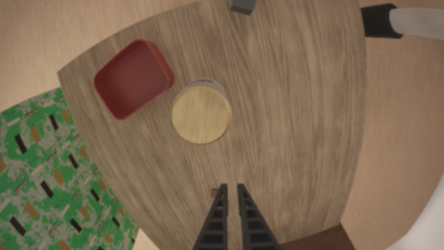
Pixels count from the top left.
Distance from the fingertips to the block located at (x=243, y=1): 0.25 m.
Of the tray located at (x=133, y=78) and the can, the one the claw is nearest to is the can.
